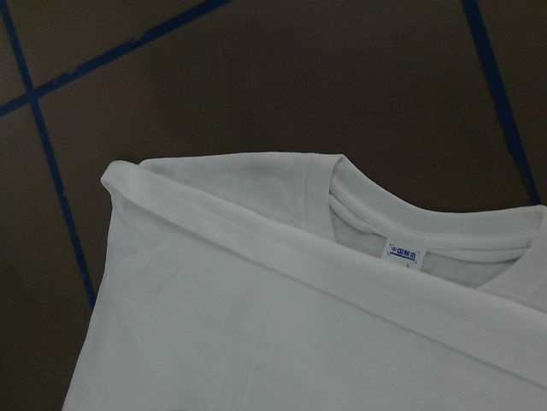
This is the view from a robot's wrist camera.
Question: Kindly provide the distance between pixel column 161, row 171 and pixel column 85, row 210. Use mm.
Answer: Around 94 mm, point to point.

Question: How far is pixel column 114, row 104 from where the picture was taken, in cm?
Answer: The depth is 36.5 cm.

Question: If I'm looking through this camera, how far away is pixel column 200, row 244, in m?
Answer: I'd say 0.345 m.

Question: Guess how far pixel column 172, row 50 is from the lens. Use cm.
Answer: The camera is 34.7 cm from pixel column 172, row 50.

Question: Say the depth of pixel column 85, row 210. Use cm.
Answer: The depth is 38.0 cm.

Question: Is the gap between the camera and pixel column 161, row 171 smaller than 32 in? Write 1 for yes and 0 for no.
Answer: 1

